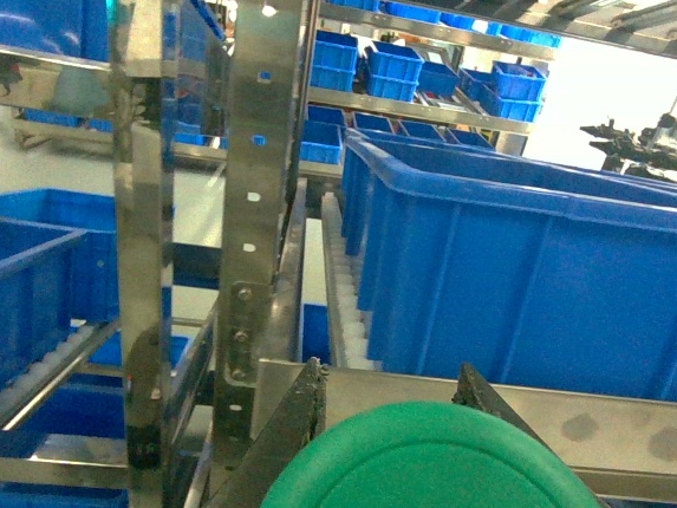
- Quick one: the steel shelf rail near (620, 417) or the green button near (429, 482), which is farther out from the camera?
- the steel shelf rail
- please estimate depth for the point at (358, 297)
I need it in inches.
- Roughly 20.6 inches from the viewpoint.
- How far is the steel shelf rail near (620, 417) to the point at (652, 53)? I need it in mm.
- About 1068 millimetres apart.
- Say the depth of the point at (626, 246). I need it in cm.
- Roughly 34.1 centimetres from the viewpoint.
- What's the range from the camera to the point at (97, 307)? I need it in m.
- Maybe 0.792 metres.
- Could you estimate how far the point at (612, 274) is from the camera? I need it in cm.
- Its depth is about 34.9 centimetres.
